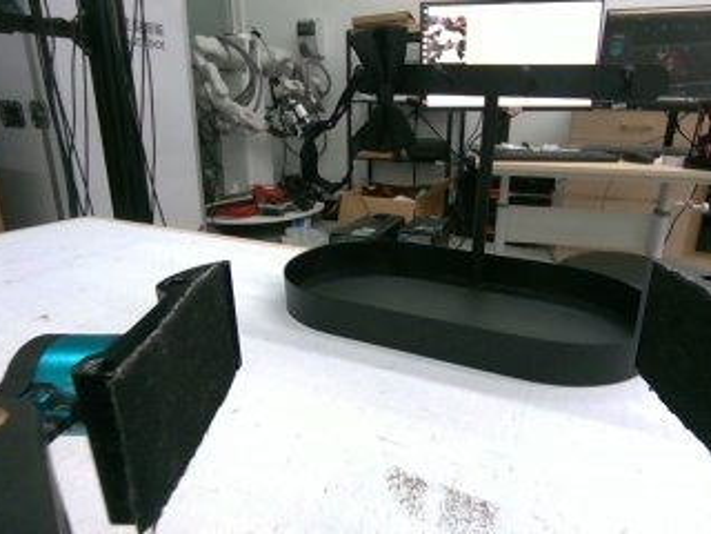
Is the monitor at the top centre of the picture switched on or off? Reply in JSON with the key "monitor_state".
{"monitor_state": "on"}
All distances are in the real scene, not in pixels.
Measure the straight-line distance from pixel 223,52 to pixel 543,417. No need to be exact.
3.1 m.
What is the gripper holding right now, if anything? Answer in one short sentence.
The gripper isn't holding anything.
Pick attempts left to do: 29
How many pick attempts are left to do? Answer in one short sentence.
There are 29 pick attempts left to do.
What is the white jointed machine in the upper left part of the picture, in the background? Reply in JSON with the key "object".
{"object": "robot arm"}
